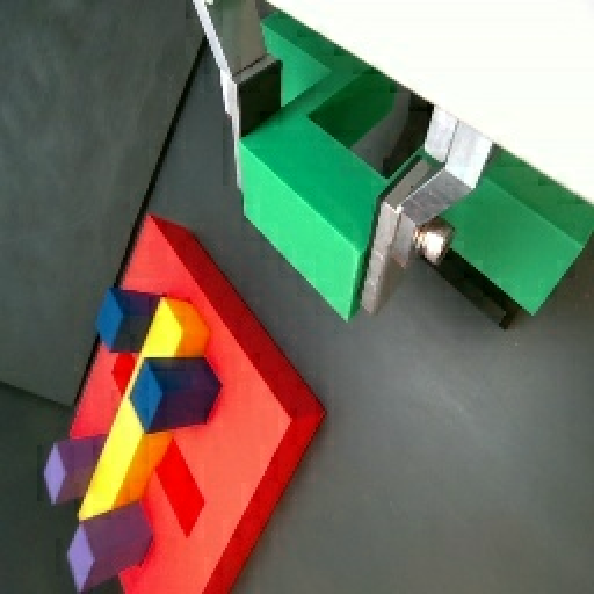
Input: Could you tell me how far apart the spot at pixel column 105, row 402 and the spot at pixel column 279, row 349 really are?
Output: roughly 20.8 cm
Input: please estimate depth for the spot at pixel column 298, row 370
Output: roughly 32.1 cm
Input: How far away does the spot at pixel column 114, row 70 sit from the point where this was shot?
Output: roughly 42.0 cm
